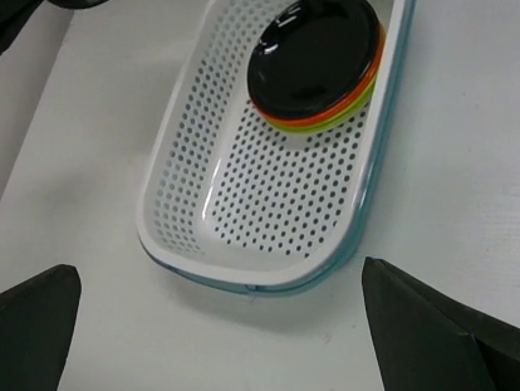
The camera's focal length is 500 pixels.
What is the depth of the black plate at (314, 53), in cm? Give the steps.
True span: about 14.9 cm
Opposite edges: (260, 108), (366, 1)
Span in the image = sqrt((366 - 260)^2 + (108 - 1)^2) = 151 px
Distance = focal length * true span / span in the image = 500 * 14.9 / 151 = 49.3 cm
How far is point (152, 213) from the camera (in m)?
0.501
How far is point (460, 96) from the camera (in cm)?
46.2
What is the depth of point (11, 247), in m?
0.761
